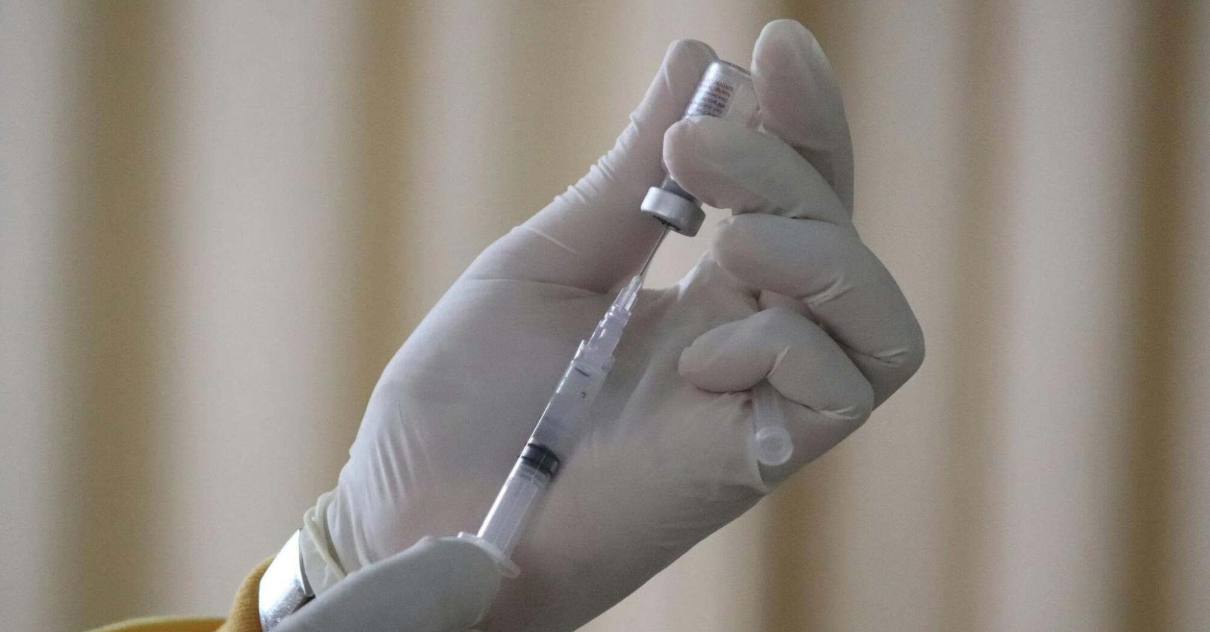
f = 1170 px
Input: what depth is the vaccine vial at
Roughly is fine. Answer in a sentence.
Output: The vaccine vial sits about 10 in away.
